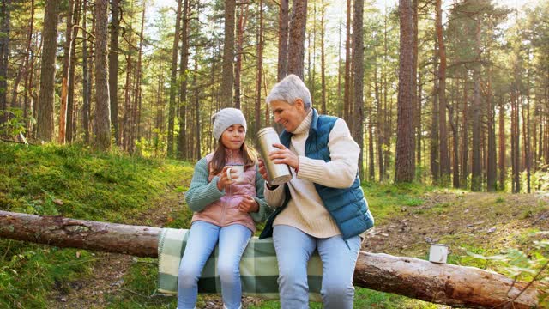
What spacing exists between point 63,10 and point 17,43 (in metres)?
15.6

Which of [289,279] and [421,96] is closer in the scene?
[289,279]

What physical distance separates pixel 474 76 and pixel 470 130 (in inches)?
550

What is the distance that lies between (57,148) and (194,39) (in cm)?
2130

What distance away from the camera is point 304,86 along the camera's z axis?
3160 mm

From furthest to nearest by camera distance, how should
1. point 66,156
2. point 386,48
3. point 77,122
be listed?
point 77,122 > point 386,48 > point 66,156

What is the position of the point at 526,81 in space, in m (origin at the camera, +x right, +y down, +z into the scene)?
(18.76, -5.47, 29.66)

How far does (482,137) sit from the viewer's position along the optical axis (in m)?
35.5

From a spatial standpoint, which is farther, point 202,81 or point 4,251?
point 202,81

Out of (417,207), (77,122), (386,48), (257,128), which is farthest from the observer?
(77,122)

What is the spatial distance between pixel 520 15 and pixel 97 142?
97.4ft

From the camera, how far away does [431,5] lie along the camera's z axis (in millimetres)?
18203

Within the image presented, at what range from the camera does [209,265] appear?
3311 mm

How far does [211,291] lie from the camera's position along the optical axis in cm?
333

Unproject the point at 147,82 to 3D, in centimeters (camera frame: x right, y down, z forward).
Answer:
(-908, -511, 2838)

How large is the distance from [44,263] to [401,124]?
10.1 metres

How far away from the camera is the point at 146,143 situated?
458 inches

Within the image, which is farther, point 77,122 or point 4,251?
point 77,122

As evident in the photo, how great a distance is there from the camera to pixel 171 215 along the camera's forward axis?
6.10 metres

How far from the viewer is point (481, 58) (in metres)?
22.5

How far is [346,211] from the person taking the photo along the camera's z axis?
115 inches

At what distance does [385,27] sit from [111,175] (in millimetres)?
28035

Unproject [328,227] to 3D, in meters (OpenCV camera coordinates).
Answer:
(0.41, 0.54, 2.98)
